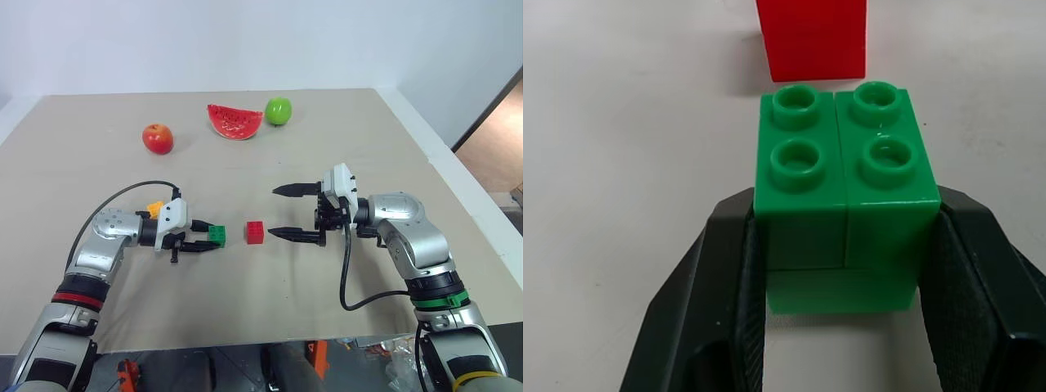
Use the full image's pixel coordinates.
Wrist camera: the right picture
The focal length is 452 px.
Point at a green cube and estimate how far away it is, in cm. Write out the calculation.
Pixel: (839, 189)
Edges: (754, 202), (939, 194)
Apparent size = √((939 − 754)² + (202 − 194)²) = 185 px
Real size ≈ 3.1 cm
Depth = focal length × real size ÷ apparent size = 452 × 3.1 ÷ 185 = 7.6 cm
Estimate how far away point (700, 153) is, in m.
0.12
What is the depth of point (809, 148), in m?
0.08
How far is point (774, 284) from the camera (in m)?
0.09
